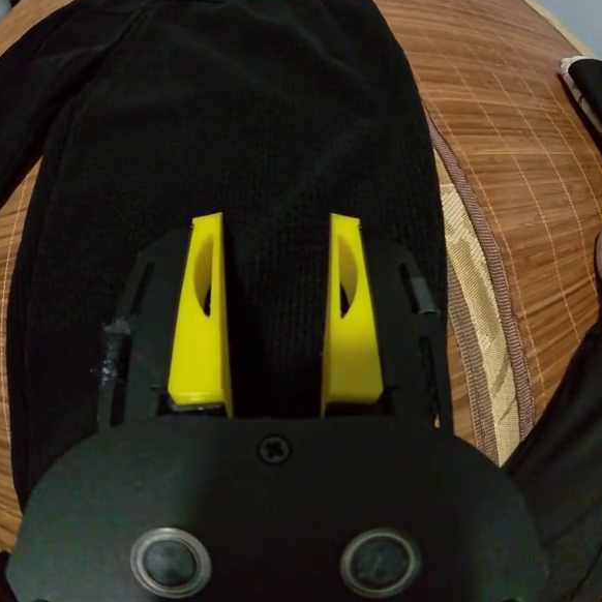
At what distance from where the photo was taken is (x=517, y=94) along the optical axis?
23.9cm

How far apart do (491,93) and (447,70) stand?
0.061 metres

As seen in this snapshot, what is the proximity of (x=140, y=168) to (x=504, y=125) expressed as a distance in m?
0.354

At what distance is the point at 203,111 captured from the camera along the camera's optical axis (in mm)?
188

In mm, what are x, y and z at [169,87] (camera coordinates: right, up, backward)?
(-118, 183, -189)

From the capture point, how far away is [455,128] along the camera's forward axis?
0.213m

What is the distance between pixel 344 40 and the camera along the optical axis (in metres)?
0.213

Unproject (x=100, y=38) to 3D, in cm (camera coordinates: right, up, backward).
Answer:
(-25.2, 30.8, -19.8)

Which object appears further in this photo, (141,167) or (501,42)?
(501,42)

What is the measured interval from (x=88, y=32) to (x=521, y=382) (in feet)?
2.009

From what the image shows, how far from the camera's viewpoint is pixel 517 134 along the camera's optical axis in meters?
0.222

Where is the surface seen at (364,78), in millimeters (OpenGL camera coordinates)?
(61, 193, -200)

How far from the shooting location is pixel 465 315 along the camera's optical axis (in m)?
0.182

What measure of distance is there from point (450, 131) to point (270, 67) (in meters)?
0.178

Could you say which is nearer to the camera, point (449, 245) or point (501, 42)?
point (449, 245)

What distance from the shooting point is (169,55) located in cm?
19.8

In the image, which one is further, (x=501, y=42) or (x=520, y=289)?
(x=501, y=42)

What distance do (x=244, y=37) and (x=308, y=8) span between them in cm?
10.6

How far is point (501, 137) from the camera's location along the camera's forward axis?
21.8cm

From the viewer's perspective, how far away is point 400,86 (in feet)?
0.650

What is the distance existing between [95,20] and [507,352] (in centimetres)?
62.2
